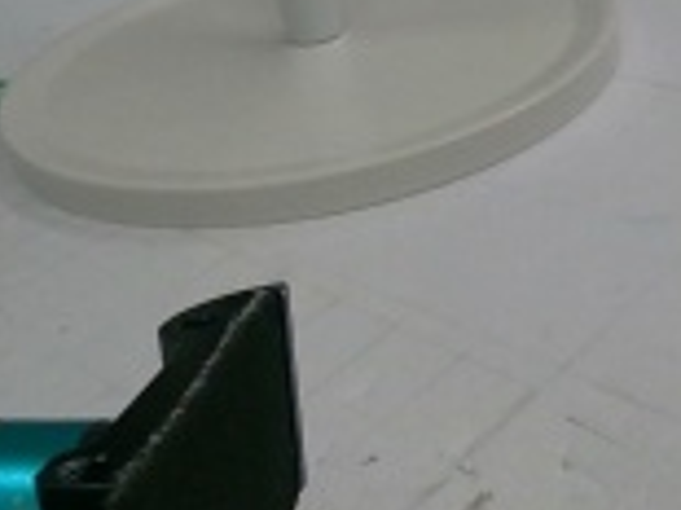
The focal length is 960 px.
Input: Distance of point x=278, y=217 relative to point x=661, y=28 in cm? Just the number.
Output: 15.8
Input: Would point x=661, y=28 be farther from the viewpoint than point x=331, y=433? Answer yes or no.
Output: yes
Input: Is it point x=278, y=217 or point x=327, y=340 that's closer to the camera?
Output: point x=327, y=340
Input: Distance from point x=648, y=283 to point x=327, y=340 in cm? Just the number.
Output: 7.2
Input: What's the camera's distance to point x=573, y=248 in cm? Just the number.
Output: 22.2
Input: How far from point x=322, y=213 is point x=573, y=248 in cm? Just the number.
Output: 7.0
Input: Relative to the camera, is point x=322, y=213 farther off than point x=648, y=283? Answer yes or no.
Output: yes
